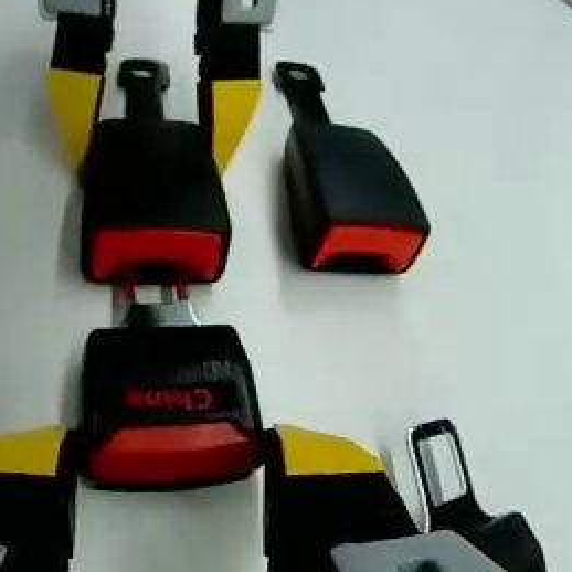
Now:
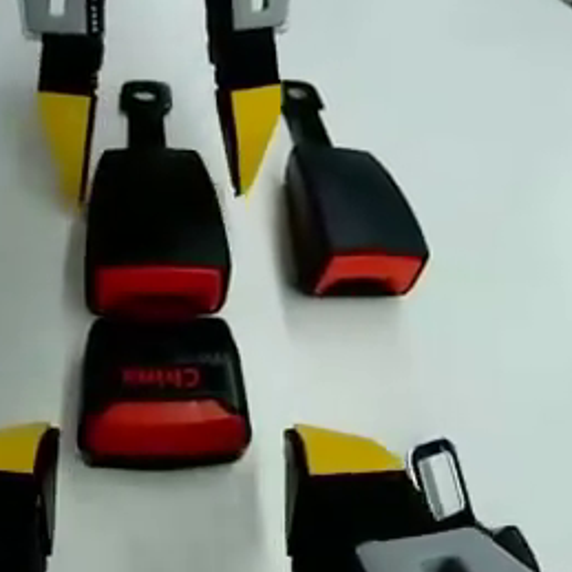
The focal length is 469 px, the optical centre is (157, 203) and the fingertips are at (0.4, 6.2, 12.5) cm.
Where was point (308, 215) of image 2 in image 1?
[306, 189]
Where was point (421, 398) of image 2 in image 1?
[419, 377]
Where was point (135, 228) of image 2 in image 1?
[133, 193]
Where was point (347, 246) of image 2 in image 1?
[347, 218]
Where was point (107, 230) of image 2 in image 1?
[104, 196]
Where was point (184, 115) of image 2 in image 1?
[181, 92]
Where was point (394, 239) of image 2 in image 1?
[394, 213]
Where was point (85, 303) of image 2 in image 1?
[80, 269]
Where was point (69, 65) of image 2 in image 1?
[81, 44]
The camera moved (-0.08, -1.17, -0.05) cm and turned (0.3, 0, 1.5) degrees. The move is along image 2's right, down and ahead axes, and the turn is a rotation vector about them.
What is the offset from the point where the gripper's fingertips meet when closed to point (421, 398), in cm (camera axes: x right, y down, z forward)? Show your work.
Match in image 1: (419, 377)
Lens distortion: too large to triangulate
Depth by eye ≈ 15.6 cm
Right of the camera ≈ 10.7 cm
Down from the camera ≈ 7.9 cm
From the fingertips = (right, down, depth) - fingertips = (10.7, 7.9, 15.6) - (0.4, 6.2, 12.5) = (10.3, 1.7, 3.1) cm
Between the fingers? no
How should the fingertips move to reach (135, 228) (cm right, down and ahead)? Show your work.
Match in image 1: (133, 193)
Lens distortion: small
Corrected for the turn = (133, 193) rotated by (-0.3, 0, -1.5) degrees = (133, 196)
Parallax in y = 196 - 228 = -32 px
Pixels from centre = 196 - 203 = -7 px
Depth = (focal length * move down - pixels from centre * move ahead) / parallax = (469 * (-1.17) - (-7) * (-0.05)) / (-32) = (-548.73 - 0.35) / (-32) = -549.08 / (-32) = 17.2 cm
Right of the camera = (x - centre x) * depth / focal length = (135 - 157) * 17.2 / 469 = -0.8 cm
Down from the camera = (y - centre y) * depth / focal length = (228 - 203) * 17.2 / 469 = 0.9 cm
From the fingertips = (right, down, depth) - fingertips = (-0.8, 0.9, 17.2) - (0.4, 6.2, 12.5) = (-1.2, -5.3, 4.7) cm
Between the fingers? no
